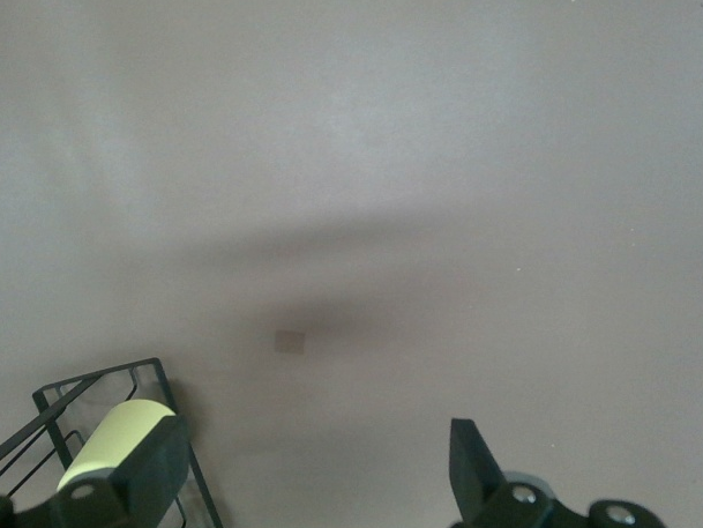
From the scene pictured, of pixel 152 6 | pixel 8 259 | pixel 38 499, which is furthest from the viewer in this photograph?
pixel 38 499

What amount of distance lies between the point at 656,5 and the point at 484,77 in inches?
6.43

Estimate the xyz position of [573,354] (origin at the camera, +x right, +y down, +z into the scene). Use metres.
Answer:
(0.229, 0.093, 0.457)

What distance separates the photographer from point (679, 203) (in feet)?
1.408

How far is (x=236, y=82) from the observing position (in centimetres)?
40.3

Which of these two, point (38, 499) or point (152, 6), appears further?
point (38, 499)

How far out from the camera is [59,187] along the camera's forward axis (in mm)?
417

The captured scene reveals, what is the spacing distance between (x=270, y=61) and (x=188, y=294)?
0.761 ft

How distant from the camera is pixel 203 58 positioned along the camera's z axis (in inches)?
15.68

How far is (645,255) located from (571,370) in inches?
5.35

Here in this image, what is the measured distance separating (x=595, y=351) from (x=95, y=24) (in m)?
0.569

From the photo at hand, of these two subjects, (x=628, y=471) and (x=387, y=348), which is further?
(x=628, y=471)

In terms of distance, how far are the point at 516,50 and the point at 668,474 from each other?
477 millimetres

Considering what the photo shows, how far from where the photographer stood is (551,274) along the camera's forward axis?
1.446 feet

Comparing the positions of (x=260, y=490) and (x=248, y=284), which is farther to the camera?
(x=260, y=490)

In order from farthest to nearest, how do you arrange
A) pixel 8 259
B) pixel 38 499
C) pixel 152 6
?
pixel 38 499 → pixel 8 259 → pixel 152 6

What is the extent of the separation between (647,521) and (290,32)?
415mm

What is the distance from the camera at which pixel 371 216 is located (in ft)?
1.404

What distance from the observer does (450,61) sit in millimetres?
402

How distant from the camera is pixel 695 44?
0.402 m

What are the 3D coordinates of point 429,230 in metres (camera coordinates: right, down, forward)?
(0.076, -0.032, 0.431)

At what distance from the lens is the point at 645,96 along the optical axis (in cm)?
41.0

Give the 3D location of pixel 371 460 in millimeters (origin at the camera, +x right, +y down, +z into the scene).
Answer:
(21, 211, 478)
